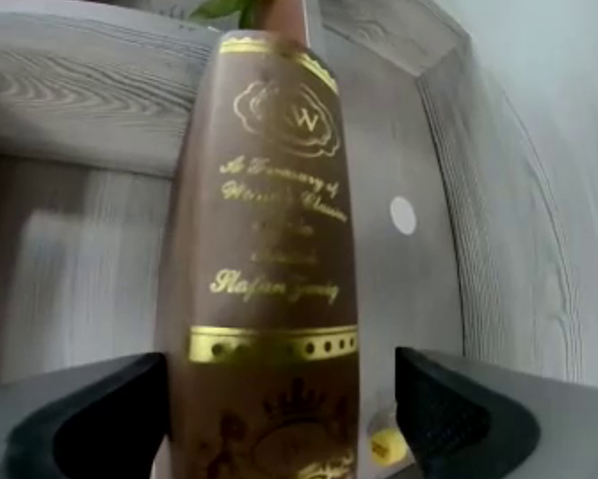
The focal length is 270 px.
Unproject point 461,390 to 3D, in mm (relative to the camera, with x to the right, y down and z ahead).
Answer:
(46, 42, 64)

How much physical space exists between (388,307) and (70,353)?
0.972 feet

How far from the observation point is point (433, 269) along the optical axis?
0.349 m

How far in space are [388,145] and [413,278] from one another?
0.604 ft

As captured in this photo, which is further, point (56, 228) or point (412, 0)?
point (412, 0)

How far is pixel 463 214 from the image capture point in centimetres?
37.7

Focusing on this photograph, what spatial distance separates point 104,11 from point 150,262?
0.511 feet

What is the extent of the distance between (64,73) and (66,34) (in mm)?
24

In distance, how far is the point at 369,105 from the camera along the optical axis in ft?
1.159

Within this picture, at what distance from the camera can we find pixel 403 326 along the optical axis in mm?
299

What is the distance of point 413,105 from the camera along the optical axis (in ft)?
1.382

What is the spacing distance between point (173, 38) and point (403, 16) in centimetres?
41.8

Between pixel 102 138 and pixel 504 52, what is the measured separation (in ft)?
1.673

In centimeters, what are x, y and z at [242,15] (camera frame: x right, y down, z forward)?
(-5.3, -22.8, 21.8)

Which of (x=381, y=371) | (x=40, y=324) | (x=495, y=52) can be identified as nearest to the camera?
(x=40, y=324)

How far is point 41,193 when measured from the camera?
14.3cm

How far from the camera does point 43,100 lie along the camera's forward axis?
94 mm

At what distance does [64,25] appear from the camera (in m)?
0.062

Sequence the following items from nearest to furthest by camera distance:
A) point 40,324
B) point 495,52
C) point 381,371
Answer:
point 40,324
point 381,371
point 495,52

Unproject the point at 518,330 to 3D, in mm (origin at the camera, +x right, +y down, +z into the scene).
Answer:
(281, 118, 286)

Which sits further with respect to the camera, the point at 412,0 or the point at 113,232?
the point at 412,0

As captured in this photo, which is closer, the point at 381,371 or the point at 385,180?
the point at 381,371

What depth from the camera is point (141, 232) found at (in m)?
0.178
